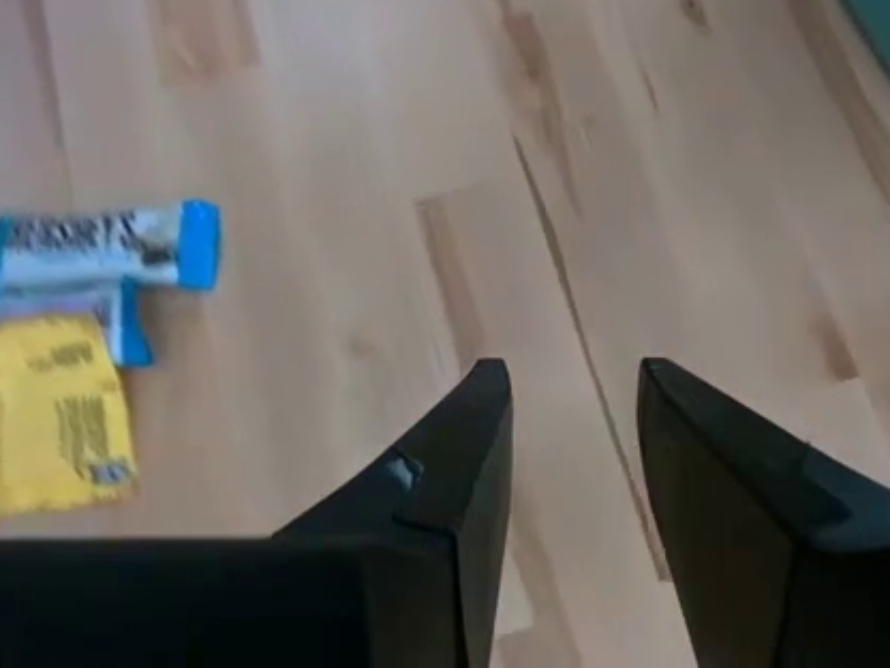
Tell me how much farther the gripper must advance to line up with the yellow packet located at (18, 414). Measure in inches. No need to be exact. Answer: The yellow packet located at (18, 414) is 5 in ahead.
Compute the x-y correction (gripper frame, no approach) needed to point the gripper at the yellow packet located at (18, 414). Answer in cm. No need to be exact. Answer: In the end effector's frame, pointing the fingers straight at the yellow packet located at (18, 414) calls for a shift of 19 cm left and 8 cm down.
